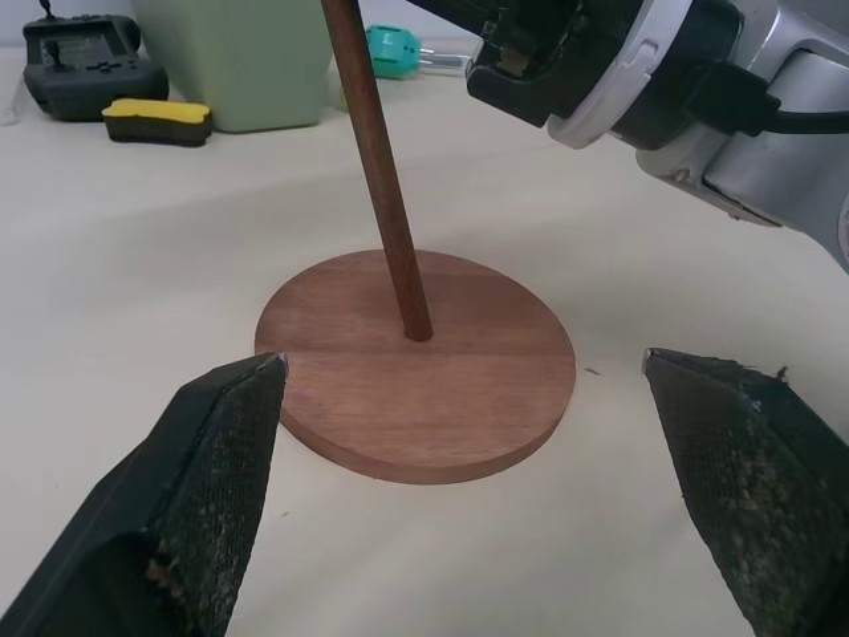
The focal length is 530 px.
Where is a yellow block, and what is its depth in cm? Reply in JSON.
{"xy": [157, 112], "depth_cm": 38.2}
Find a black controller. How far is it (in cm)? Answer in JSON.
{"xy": [80, 61], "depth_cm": 40.7}
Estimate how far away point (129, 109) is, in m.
0.380
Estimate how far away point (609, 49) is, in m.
0.138
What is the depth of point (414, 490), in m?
0.181
